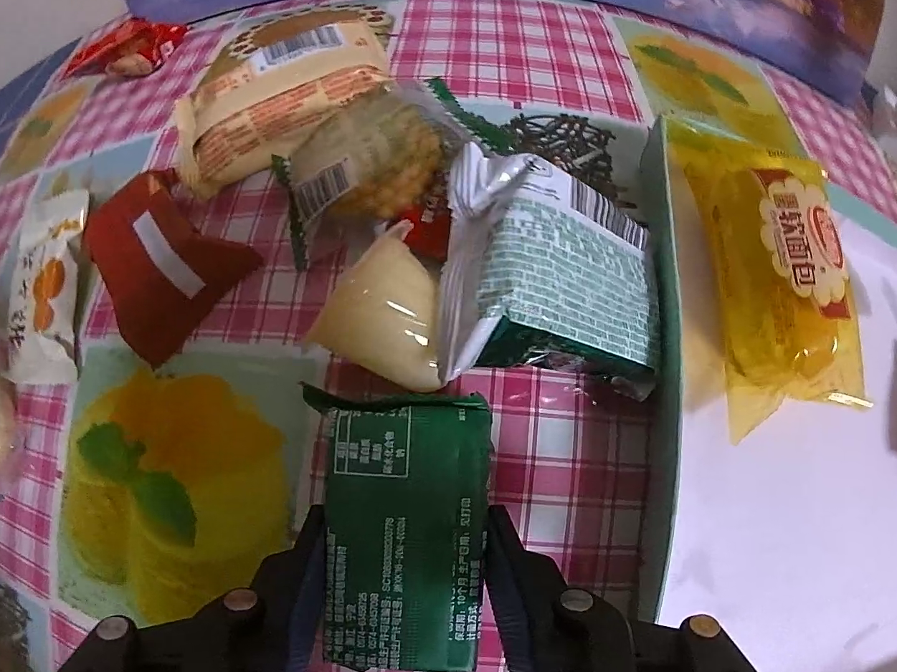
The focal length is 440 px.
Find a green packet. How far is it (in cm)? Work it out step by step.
Position in the image: (409, 460)
Opposite edges: (327, 527), (484, 531)
Size in pixels = √((484 − 327)² + (531 − 527)²) = 157 px
Physical size ≈ 3.8 cm
Depth = focal length × physical size / size in pixels = 440 × 3.8 / 157 = 10.6 cm
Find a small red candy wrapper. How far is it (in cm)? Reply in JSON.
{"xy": [165, 276], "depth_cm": 13.4}
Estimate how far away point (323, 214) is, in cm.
13.2
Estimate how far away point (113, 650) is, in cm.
5.7
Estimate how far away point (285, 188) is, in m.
0.160
